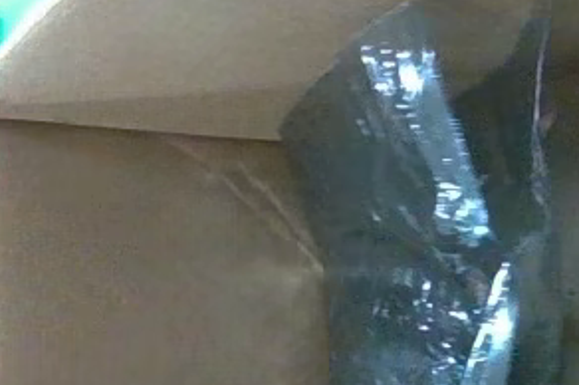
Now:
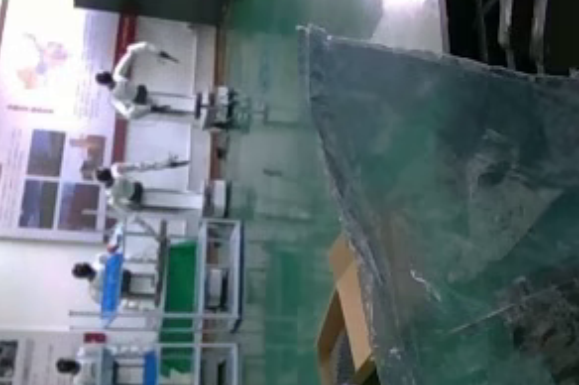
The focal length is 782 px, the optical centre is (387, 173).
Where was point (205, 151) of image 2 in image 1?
out of view
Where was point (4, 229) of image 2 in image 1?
out of view
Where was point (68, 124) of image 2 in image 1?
out of view
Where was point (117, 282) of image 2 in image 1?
out of view
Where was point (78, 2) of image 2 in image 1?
out of view
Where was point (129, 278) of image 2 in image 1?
out of view
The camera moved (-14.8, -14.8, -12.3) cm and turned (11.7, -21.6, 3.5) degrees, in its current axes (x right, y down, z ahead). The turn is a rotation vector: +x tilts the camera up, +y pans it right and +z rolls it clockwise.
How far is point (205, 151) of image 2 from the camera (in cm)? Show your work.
Match in image 1: out of view, so can't triangulate
Estimated depth: about 765.3 cm
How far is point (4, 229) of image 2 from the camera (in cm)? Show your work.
Match in image 1: out of view, so can't triangulate
Estimated depth: about 715.3 cm
